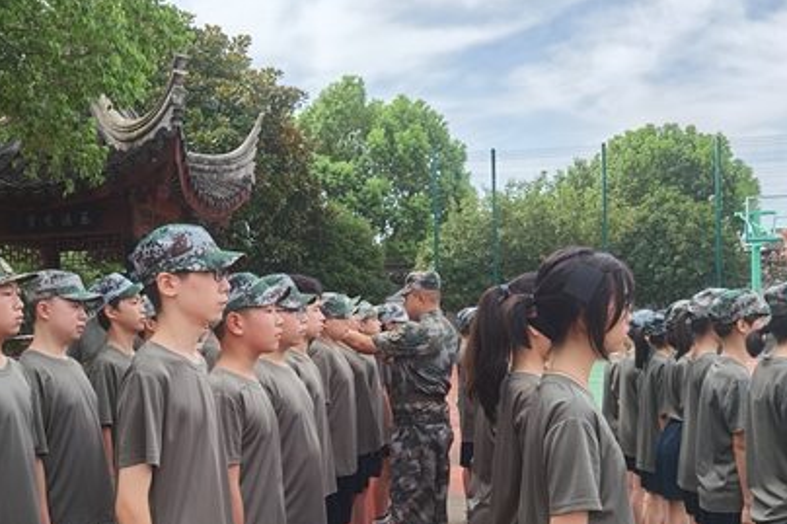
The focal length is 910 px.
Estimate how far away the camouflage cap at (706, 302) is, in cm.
402.1
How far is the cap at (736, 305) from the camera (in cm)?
365.4
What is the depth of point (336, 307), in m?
4.676
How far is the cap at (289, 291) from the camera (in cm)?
340.9
